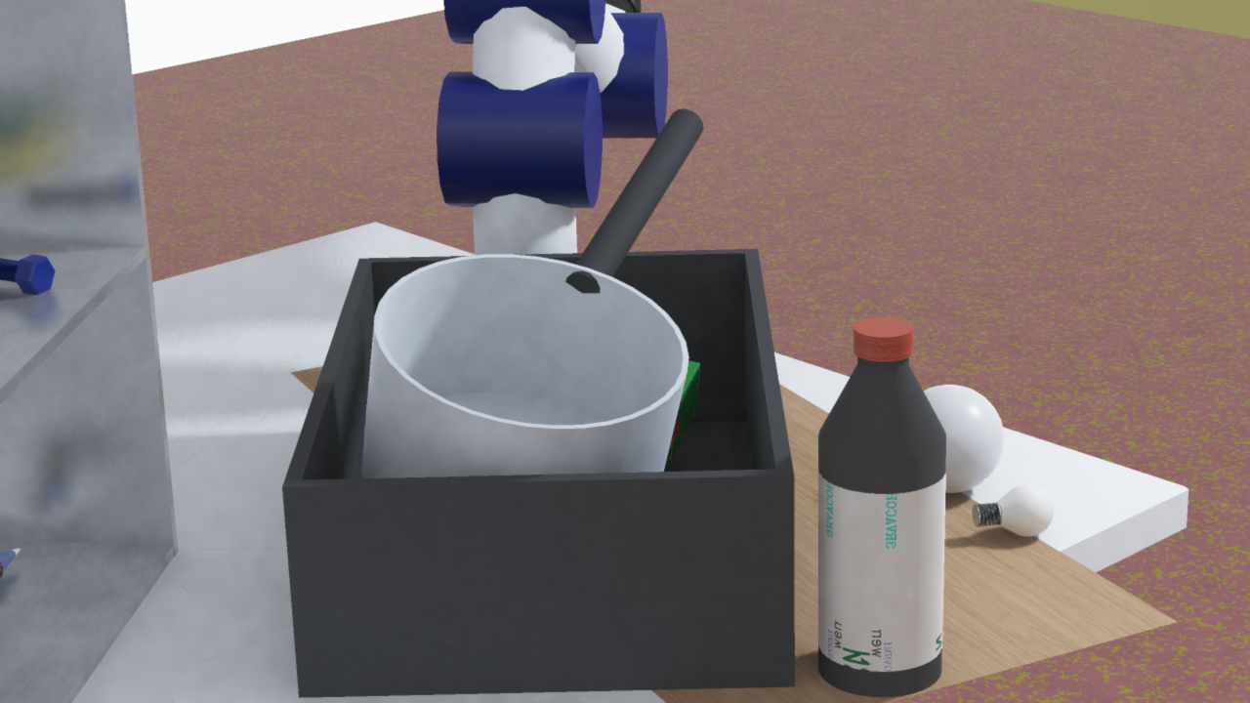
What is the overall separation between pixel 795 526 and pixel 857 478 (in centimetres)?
24.8

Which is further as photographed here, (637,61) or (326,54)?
(326,54)

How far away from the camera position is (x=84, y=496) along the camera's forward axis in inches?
57.63

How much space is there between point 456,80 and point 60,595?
0.446 metres

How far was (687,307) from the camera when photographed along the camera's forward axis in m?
1.615

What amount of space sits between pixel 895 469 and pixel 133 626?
0.446 meters

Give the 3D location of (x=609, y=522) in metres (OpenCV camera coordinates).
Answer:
(-0.008, 0.087, 1.262)

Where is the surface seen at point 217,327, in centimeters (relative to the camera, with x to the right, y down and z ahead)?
(-30.6, -1.8, 185.8)

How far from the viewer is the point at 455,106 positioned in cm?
162.4

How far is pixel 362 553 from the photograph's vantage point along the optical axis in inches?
49.94

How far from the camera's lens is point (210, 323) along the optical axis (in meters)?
1.866

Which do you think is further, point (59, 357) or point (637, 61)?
point (637, 61)

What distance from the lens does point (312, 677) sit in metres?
1.293

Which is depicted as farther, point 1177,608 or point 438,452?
point 1177,608

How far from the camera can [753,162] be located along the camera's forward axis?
5.486 meters

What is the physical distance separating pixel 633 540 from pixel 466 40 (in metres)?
0.517

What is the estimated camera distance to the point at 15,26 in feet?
4.490
